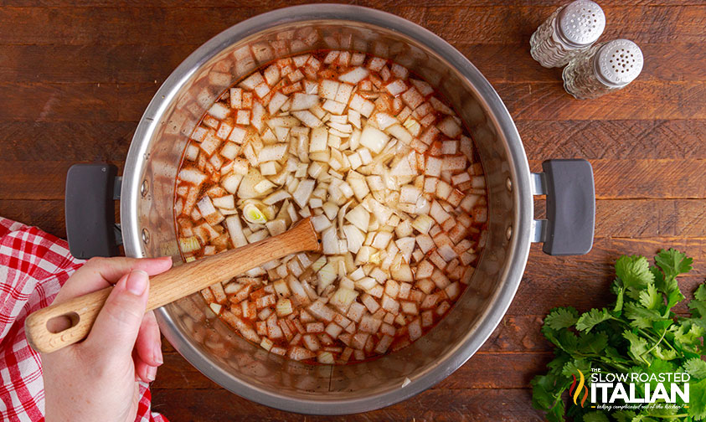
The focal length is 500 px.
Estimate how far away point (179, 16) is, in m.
0.424
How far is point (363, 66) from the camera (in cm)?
40.3
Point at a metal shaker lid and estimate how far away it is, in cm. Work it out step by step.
Pixel: (618, 62)
Edge pixels: (596, 76), (639, 48)
Apparent size = √((639 − 596)² + (76 − 48)²) = 51 px
Physical size ≈ 4.0 cm
Depth = focal length × physical size / apparent size = 500 × 4.0 / 51 = 39.2 cm
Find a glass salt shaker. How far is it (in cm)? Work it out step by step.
Pixel: (603, 69)
Edge pixels: (564, 87), (641, 51)
Apparent size = √((641 − 564)² + (87 − 51)²) = 85 px
Physical size ≈ 6.6 cm
Depth = focal length × physical size / apparent size = 500 × 6.6 / 85 = 38.8 cm
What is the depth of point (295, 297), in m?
0.402
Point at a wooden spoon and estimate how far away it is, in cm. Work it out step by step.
Pixel: (167, 285)
Edge pixels: (27, 336), (316, 233)
Apparent size = √((316 − 27)² + (336 − 233)²) = 307 px
Physical size ≈ 18.4 cm
Depth = focal length × physical size / apparent size = 500 × 18.4 / 307 = 30.0 cm
